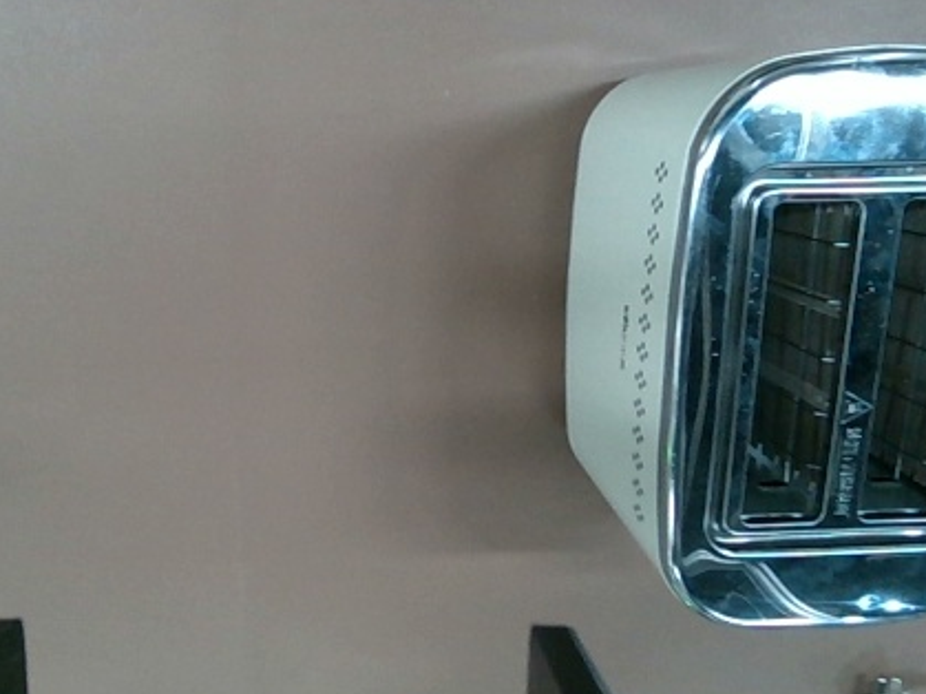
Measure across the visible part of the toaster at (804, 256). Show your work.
True size ~ 24.1 cm
Endpoints: (804, 54), (804, 624)
Size in the image = 624 - 54 = 570 px
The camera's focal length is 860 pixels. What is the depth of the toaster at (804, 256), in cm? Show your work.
Distance = focal length * true size / size in the image = 860 * 24.1 / 570 = 36.4 cm
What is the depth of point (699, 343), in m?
0.35
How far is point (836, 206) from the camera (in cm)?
34.0
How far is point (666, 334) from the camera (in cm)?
36.0
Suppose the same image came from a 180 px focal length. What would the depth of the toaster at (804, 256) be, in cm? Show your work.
Distance = focal length * true size / size in the image = 180 * 24.1 / 570 = 7.6 cm
